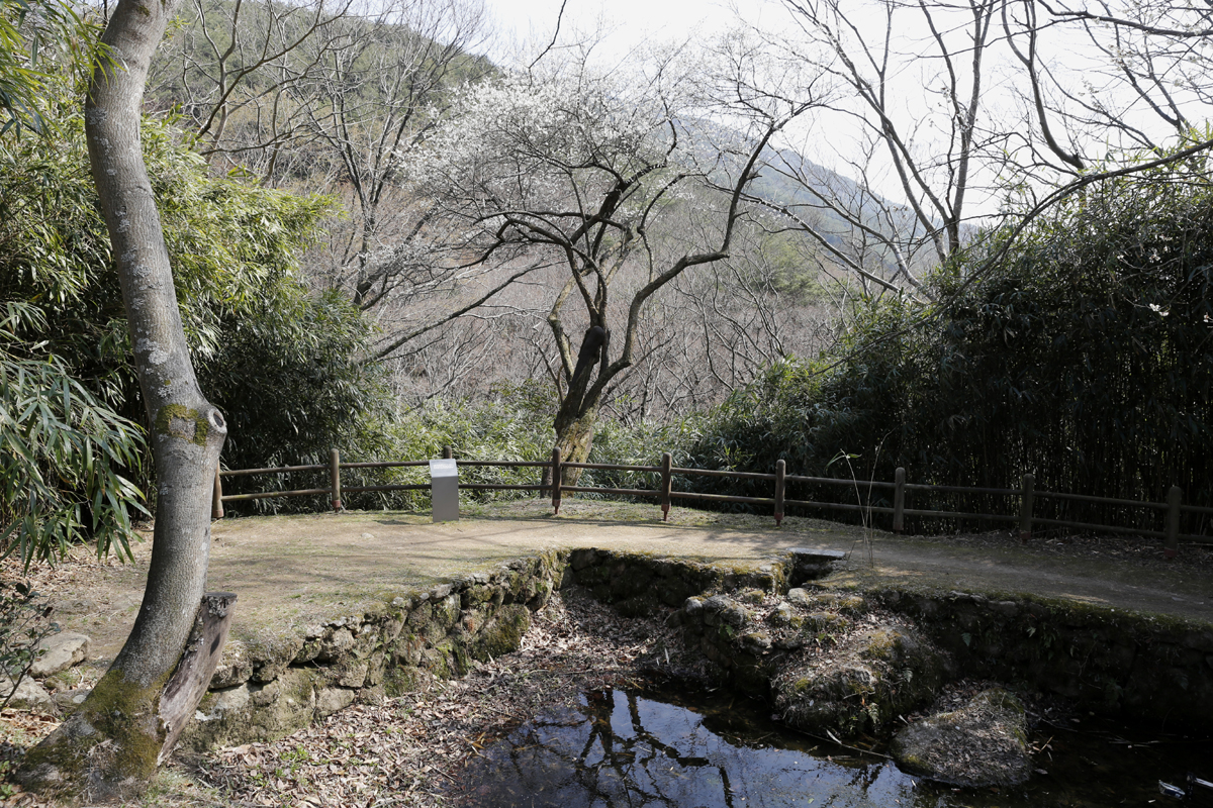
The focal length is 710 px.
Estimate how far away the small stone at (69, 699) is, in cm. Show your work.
Edges: (52, 699), (91, 689)
Actual span ≈ 21.9 cm
Span in pixels = √((91 − 52)² + (699 − 689)²) = 40 px
Distance = focal length × actual span / span in pixels = 710 × 21.9 / 40 = 388.7 cm
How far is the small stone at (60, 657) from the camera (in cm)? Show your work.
Edges: (30, 667), (90, 644)
Actual span ≈ 37.5 cm
Span in pixels = √((90 − 30)² + (667 − 644)²) = 64 px
Distance = focal length × actual span / span in pixels = 710 × 37.5 / 64 = 416.0 cm
